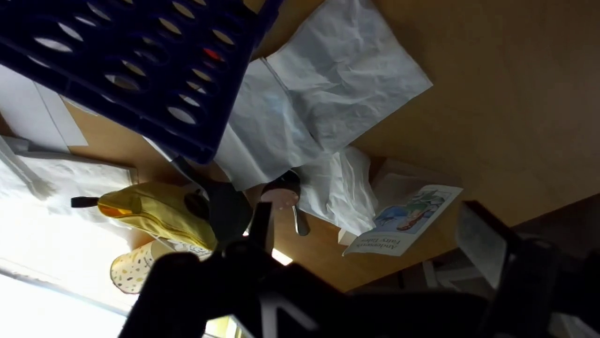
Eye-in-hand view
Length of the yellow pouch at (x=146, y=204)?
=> It's 16.6 centimeters long.
